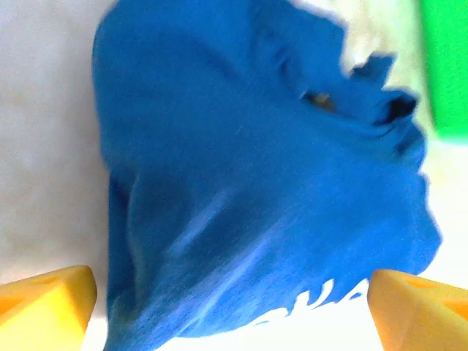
fingertip approach distance the blue cloth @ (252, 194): 2.7 centimetres
Image vertical correction to aim the fingers at the blue cloth: up
sideways move to the blue cloth: right: 0.8 centimetres
